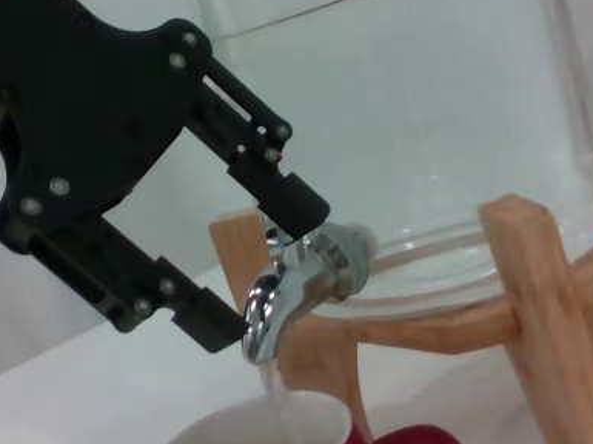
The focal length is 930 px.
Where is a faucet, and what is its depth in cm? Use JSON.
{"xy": [333, 269], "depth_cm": 38.5}
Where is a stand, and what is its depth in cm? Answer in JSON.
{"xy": [558, 322], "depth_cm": 34.3}
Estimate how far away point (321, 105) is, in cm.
37.7
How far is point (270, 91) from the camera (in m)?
0.385
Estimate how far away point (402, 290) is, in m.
0.392
